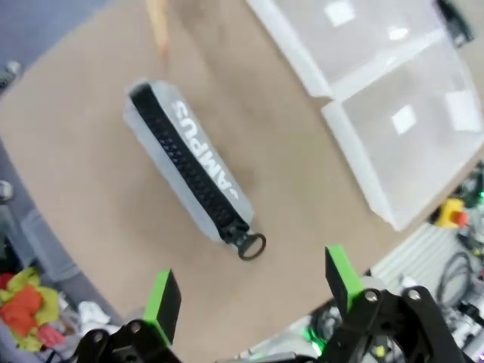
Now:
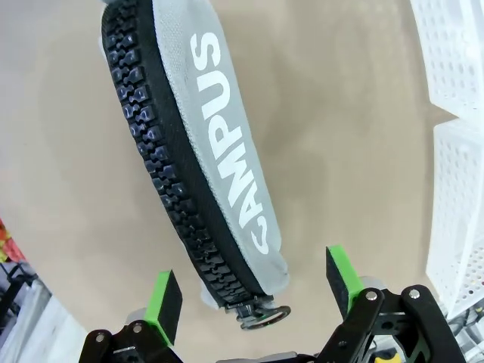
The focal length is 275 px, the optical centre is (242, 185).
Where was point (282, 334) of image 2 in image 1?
[284, 288]
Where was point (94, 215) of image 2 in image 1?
[136, 221]
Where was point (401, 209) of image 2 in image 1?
[325, 167]
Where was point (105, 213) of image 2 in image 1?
[143, 218]
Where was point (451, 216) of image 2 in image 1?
[355, 156]
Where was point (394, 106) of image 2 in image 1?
[289, 108]
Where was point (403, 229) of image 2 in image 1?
[333, 181]
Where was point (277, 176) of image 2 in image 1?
[236, 167]
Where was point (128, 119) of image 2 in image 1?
[158, 139]
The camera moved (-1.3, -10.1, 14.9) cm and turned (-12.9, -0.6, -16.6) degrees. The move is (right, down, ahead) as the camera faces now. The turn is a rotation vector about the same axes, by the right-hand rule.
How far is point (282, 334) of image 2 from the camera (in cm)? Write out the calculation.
Match in image 1: (284, 288)
Lens distortion: too large to triangulate
Estimated depth ≈ 30.4 cm
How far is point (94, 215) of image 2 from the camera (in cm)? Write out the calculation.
Match in image 1: (136, 221)
Lens distortion: too large to triangulate
Estimated depth ≈ 21.5 cm
